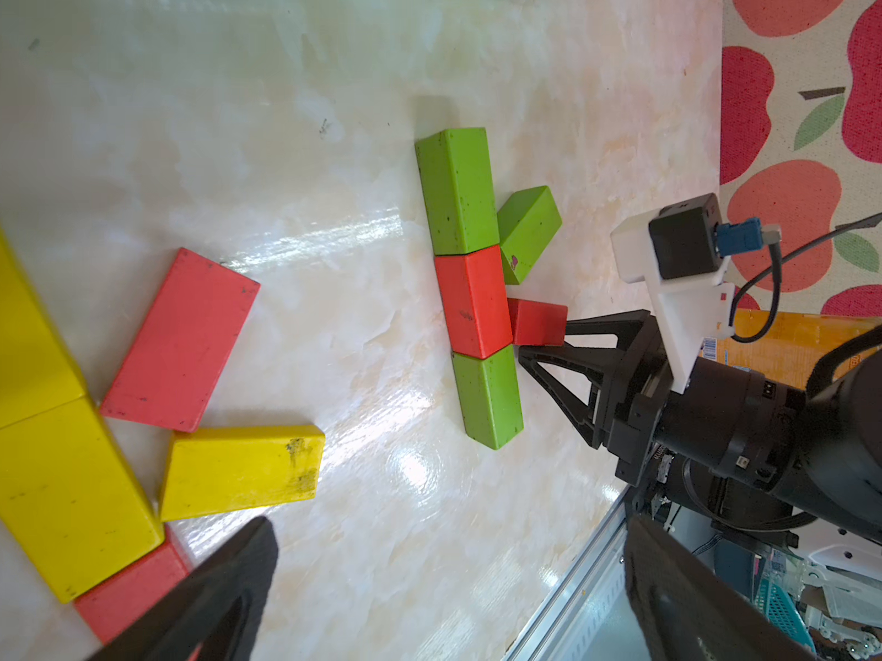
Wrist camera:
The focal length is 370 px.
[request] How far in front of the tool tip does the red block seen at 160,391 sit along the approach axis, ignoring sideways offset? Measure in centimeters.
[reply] In the gripper's forward direction, the gap from the tips to the red block seen at 160,391 measures 4.9 centimetres.
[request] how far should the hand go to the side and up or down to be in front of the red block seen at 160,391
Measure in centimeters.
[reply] To face the red block seen at 160,391 head-on, the hand should translate 10.8 centimetres left and 0.6 centimetres up.
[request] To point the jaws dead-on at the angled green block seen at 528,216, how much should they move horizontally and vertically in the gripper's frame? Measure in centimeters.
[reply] For the TCP to aim directly at the angled green block seen at 528,216, the required in-plane correction is 4.8 centimetres right and 3.8 centimetres up.
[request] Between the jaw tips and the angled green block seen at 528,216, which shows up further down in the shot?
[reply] In the shot, the jaw tips appear further down.
